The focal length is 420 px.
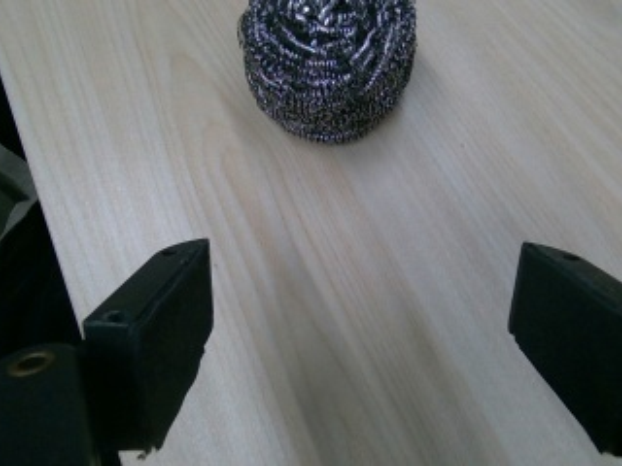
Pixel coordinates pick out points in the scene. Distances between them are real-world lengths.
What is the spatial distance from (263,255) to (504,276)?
0.273 feet

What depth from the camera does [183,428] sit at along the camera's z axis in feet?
0.443

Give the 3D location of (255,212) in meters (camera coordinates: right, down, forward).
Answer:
(-0.020, -0.007, 0.154)

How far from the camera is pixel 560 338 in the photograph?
7.9 centimetres

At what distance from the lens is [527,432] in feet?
0.423

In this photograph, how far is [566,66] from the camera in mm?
163

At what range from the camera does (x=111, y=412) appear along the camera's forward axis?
66mm

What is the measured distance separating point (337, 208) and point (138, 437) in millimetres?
102

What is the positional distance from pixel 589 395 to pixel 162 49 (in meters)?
0.185

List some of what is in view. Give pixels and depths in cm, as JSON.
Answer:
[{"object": "scourer", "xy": [327, 63], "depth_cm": 12.6}]

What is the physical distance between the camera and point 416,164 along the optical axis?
0.511 feet

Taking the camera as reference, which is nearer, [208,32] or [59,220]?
[59,220]

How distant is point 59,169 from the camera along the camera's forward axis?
0.163m

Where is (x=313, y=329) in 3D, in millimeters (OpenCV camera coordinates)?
(1, 32, 141)

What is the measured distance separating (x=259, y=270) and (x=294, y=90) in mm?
61

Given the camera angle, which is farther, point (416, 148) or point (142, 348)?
point (416, 148)

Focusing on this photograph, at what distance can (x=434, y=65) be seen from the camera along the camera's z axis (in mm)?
167

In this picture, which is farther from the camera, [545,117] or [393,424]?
[545,117]
